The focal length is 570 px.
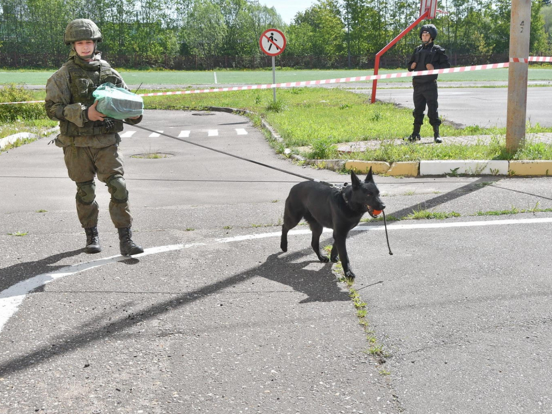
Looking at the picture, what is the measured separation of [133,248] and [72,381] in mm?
1991

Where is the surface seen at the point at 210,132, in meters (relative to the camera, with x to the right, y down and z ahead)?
(-1.55, -1.79, 13.63)

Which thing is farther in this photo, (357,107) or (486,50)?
(486,50)

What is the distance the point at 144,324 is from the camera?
3.57 m

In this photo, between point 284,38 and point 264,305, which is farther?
point 284,38

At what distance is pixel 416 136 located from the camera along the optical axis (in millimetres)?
10154

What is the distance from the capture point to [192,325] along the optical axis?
356cm

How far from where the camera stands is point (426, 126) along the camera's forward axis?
11.5m

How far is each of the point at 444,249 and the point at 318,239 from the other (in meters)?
1.12

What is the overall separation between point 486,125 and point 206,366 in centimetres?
1090

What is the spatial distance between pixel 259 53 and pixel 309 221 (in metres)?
56.4

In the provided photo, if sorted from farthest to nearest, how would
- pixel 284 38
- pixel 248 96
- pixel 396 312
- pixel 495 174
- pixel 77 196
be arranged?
pixel 248 96
pixel 284 38
pixel 495 174
pixel 77 196
pixel 396 312

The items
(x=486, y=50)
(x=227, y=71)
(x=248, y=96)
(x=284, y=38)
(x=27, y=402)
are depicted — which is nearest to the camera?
(x=27, y=402)

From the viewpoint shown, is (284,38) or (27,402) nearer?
(27,402)

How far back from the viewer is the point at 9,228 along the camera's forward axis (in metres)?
5.81

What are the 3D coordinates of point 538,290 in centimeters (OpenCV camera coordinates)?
(184, 58, 396)

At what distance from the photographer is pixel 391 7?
210 feet

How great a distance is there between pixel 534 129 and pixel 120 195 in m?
8.86

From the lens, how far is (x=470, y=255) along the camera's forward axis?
471cm

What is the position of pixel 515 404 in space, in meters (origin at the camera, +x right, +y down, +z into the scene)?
(1.12, 0.93, 2.65)

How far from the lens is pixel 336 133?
11089 mm

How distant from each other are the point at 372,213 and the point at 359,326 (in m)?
0.83

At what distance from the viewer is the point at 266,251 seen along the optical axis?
16.4 feet
